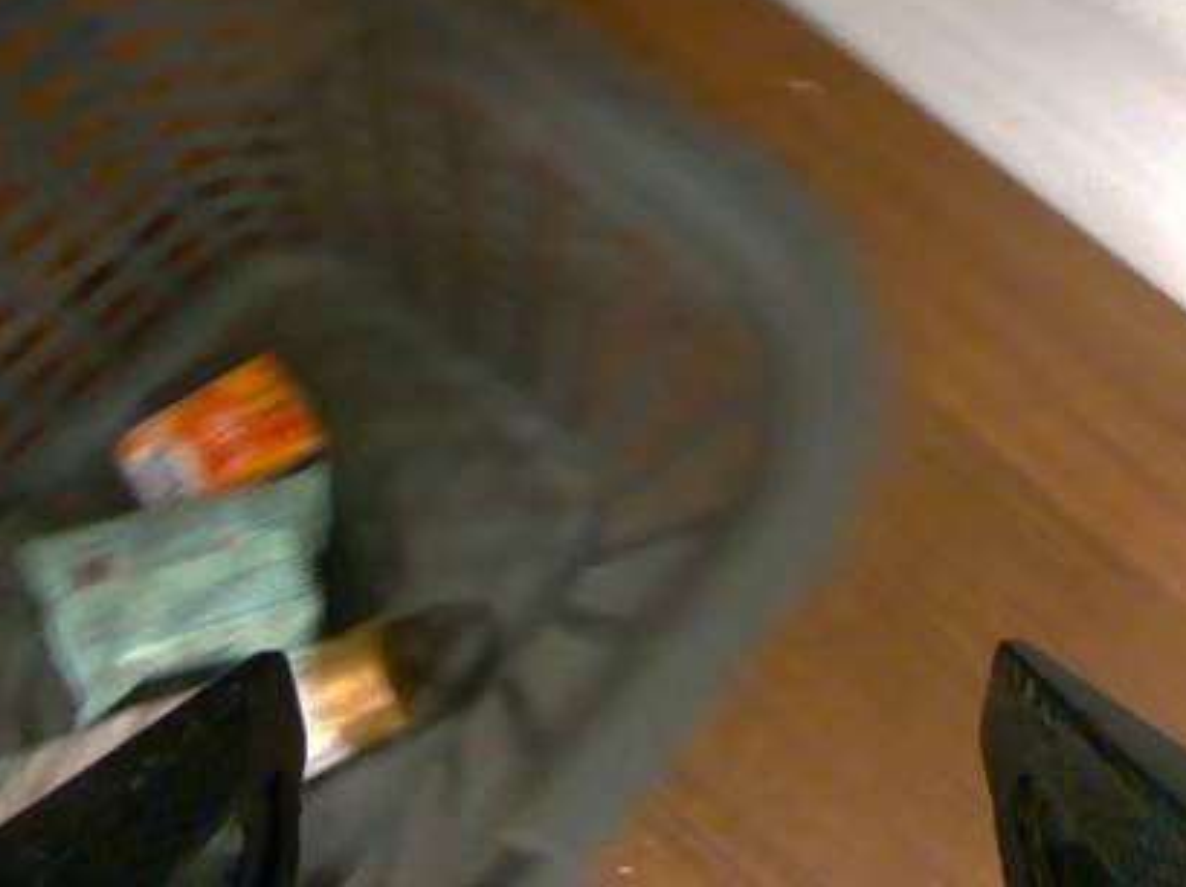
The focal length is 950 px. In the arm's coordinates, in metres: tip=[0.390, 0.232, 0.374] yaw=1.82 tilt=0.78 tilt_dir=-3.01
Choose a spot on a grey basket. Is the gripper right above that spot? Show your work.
Grey basket: at (155, 123)
Going straight down, the gripper lands at: (558, 678)
Error right in the image ≈ -0.159 m
Error up in the image ≈ 0.196 m
Image right, in the arm's axes = (cos(yaw), sin(yaw)) = (cos(1.82), sin(1.82)) = (-0.247, 0.969)
Image up, in the arm's axes = (-sin(yaw), cos(yaw)) = (-0.969, -0.247)
Move = error right × image right + error up × image up = -0.159 × (-0.247, 0.969) + 0.196 × (-0.969, -0.247) = (-0.151, -0.202) m
Target = tip + move = (0.390, 0.232) + (-0.151, -0.202) = (0.239, 0.030) m
Length of the move = √((-0.151)² + (-0.202)²) = 0.252 m
Lined up (within 0.02 m)? 0.252 ≥ 0.02, so no
